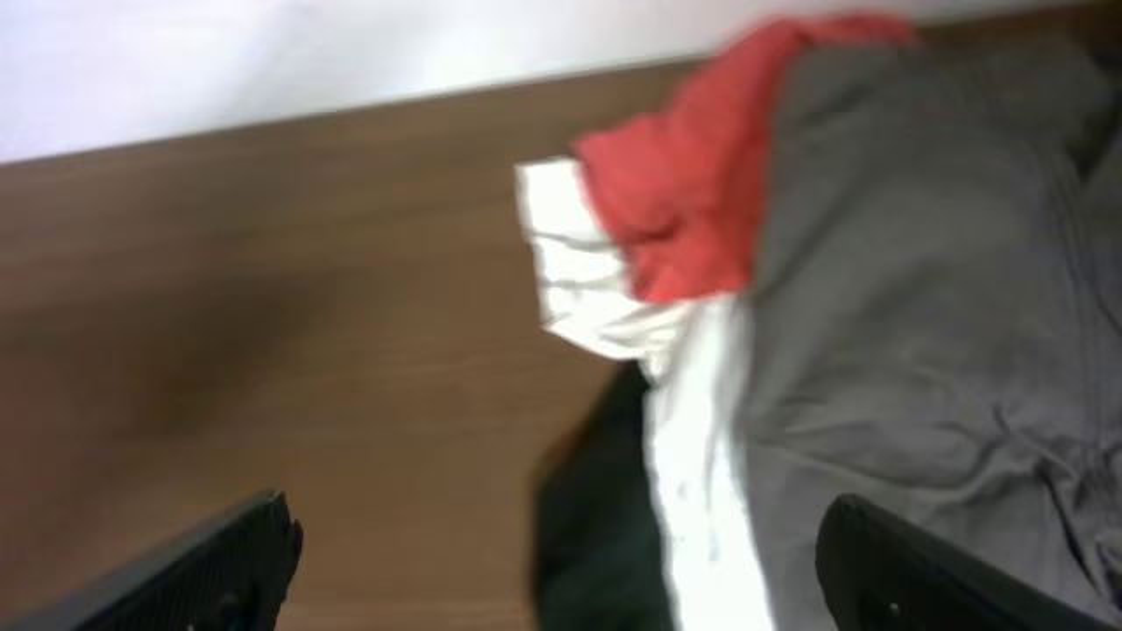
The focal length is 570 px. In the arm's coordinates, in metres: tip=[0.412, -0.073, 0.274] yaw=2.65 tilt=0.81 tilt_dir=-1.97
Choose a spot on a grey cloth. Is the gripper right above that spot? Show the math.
Grey cloth: pixel (933, 402)
Spot straight below the gripper: (597, 534)
Error right in the image ≈ 0.188 m
Error up in the image ≈ 0.070 m
Image right, in the arm's axes = (cos(yaw), sin(yaw)) = (cos(2.65), sin(2.65)) = (-0.882, 0.472)
Image up, in the arm's axes = (-sin(yaw), cos(yaw)) = (-0.472, -0.882)
Move = error right × image right + error up × image up = 0.188 × (-0.882, 0.472) + 0.070 × (-0.472, -0.882) = (-0.199, 0.027) m
Target = tip + move = (0.412, -0.073) + (-0.199, 0.027) = (0.213, -0.046) m
Length of the move = √((-0.199)² + 0.027²) = 0.201 m
Lined up (within 0.02 m)? 0.201 ≥ 0.02, so no
